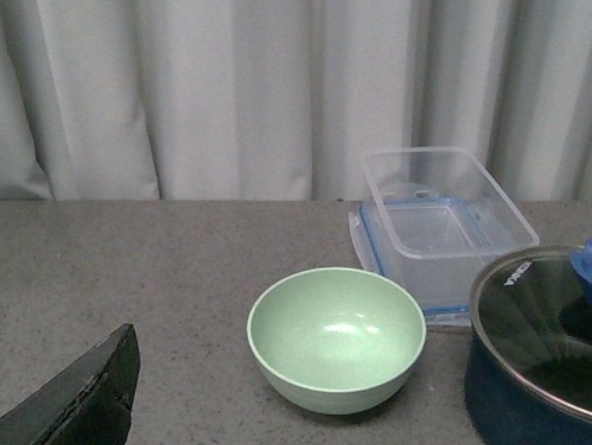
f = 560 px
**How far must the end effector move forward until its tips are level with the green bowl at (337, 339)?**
Roughly 27.9 cm.

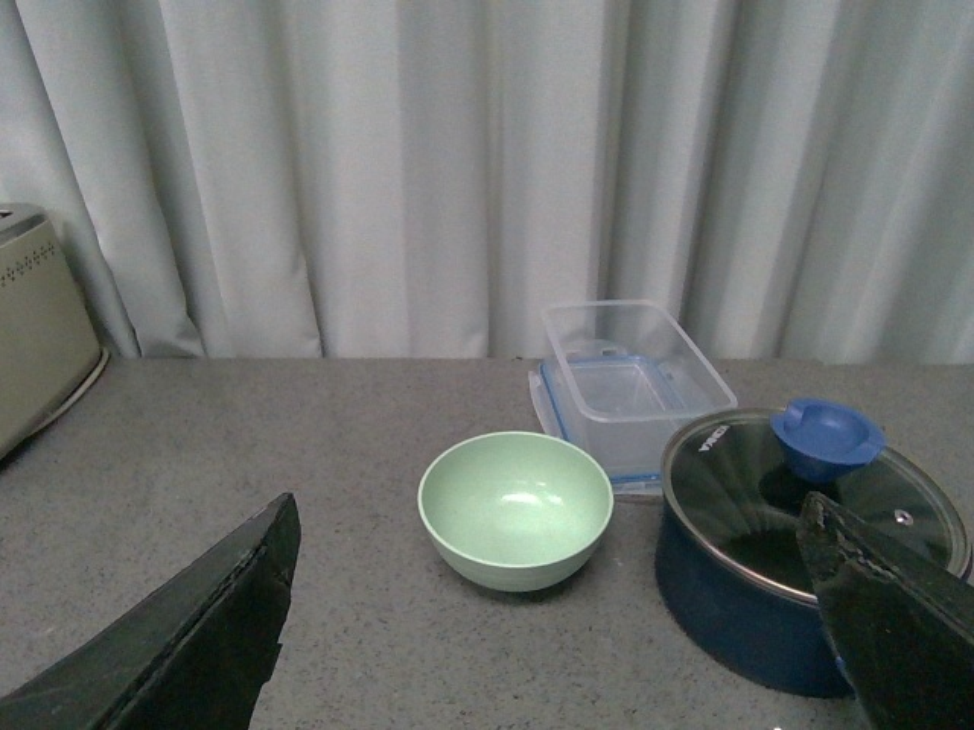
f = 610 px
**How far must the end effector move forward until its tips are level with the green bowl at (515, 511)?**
Roughly 27.7 cm.

